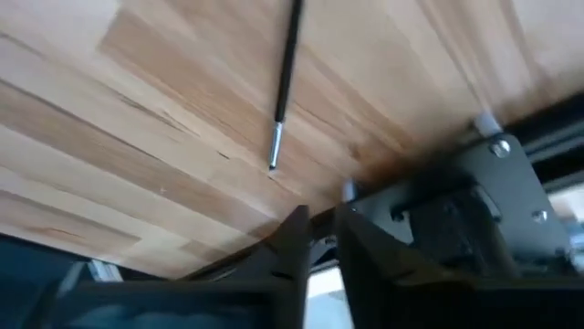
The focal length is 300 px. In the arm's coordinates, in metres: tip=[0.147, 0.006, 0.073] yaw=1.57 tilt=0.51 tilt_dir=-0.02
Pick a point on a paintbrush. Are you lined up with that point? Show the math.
Paintbrush: at (285, 82)
Spot straight below the gripper: (318, 78)
Error right in the picture ≈ -0.019 m
Error up in the picture ≈ -0.001 m
Picture right, in the arm's axes = (cos(yaw), sin(yaw)) = (cos(1.57), sin(1.57)) = (0.001, 1.000)
Picture up, in the arm's axes = (-sin(yaw), cos(yaw)) = (-1.000, 0.001)
Move = error right × picture right + error up × picture up = -0.019 × (0.001, 1.000) + (-0.001) × (-1.000, 0.001) = (0.001, -0.019) m
New position = tip + move = (0.147, 0.006) + (0.001, -0.019) = (0.148, -0.013) m
Distance to move = √(0.001² + (-0.019)²) = 0.019 m
Lined up (within 0.02 m)? 0.019 < 0.02, so yes
